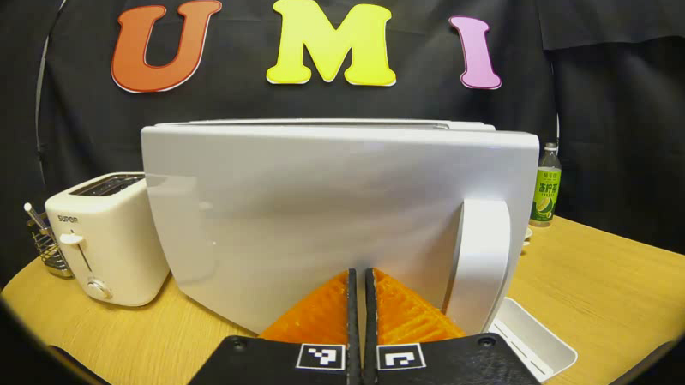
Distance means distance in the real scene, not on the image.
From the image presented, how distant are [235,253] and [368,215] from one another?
0.357 feet

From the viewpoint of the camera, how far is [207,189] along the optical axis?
17.6cm

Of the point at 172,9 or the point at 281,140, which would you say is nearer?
the point at 281,140

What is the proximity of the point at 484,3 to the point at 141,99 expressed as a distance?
1.12m

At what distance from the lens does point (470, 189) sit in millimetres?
127

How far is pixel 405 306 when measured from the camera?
0.11 m

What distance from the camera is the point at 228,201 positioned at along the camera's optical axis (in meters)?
0.17

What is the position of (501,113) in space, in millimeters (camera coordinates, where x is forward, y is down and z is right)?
(732, -272, 504)

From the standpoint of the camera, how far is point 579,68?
0.65 meters

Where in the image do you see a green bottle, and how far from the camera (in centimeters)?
[546, 185], 45.1 centimeters

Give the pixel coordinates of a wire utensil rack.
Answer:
[46,245]

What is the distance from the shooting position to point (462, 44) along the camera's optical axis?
0.66 metres

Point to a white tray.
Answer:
(534, 343)

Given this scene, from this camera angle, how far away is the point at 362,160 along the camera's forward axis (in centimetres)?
13.5

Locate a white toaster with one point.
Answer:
(109,235)

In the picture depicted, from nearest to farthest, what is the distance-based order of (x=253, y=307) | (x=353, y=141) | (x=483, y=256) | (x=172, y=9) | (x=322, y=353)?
(x=322, y=353), (x=483, y=256), (x=353, y=141), (x=253, y=307), (x=172, y=9)

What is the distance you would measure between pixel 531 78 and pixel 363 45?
0.63m

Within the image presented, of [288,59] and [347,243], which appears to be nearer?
[347,243]

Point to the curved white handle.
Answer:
(482,261)

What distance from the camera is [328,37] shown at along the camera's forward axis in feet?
1.93

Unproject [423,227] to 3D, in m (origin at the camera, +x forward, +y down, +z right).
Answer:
(0.138, 0.022, 0.042)

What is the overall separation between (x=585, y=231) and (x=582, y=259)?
0.496 feet
